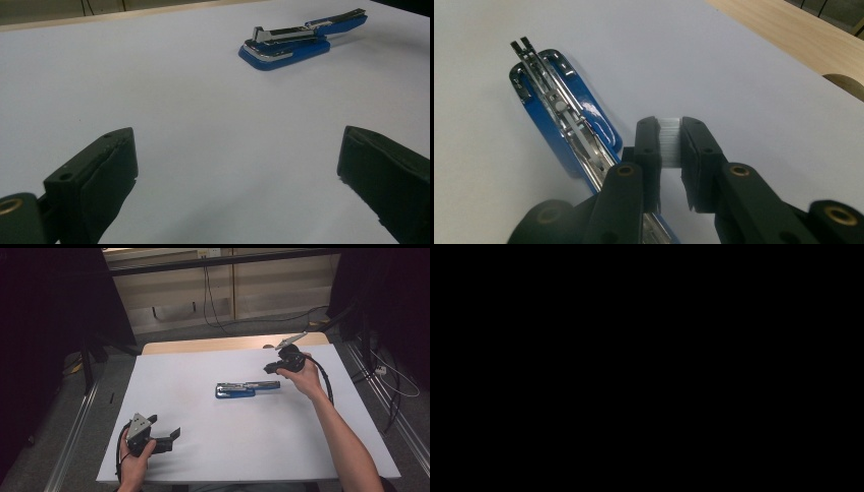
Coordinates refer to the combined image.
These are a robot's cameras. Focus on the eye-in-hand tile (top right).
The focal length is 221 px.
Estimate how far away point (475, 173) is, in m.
0.179
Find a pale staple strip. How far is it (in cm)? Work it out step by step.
Position in the image: (669, 140)
Endpoints: (669, 118), (669, 167)
Size in the image = 167 - 118 = 49 px
Actual size ≈ 2.5 cm
Depth = focal length * actual size / size in the image = 221 * 2.5 / 49 = 11.3 cm
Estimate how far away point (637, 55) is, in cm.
22.9
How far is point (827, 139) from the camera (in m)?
0.172
